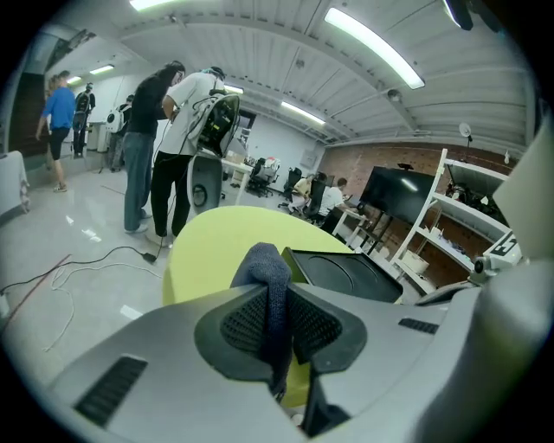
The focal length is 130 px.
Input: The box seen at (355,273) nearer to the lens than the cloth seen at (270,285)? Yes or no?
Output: no
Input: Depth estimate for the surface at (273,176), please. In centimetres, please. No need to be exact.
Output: 379cm
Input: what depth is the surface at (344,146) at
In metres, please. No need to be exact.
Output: 3.93m
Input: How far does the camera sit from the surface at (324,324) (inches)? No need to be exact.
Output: 3in
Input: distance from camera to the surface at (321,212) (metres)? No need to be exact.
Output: 2.35m
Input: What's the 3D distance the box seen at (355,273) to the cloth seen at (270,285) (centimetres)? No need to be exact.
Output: 21cm
